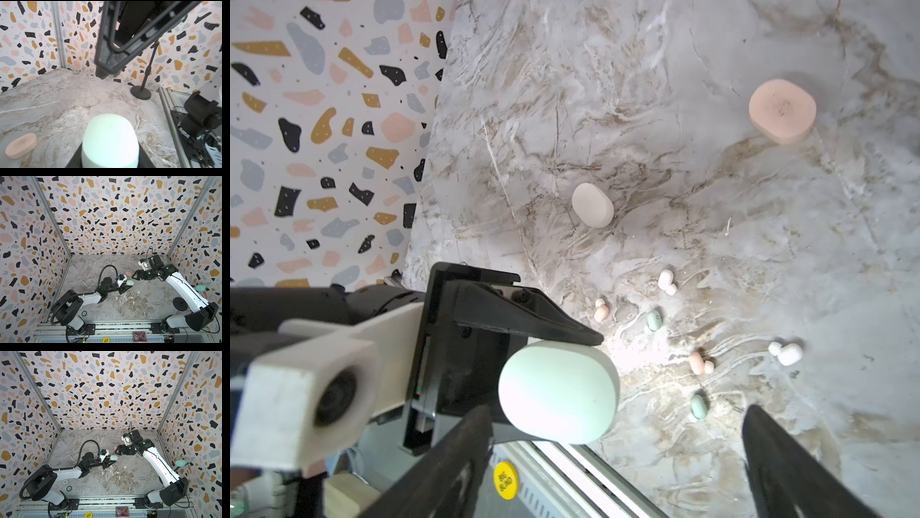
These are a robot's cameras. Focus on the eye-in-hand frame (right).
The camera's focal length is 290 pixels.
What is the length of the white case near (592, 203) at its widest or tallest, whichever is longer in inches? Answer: 2.5 in
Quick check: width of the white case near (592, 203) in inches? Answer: 1.8 in
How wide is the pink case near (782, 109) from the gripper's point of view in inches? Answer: 2.4 in
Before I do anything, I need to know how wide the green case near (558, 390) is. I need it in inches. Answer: 2.4 in
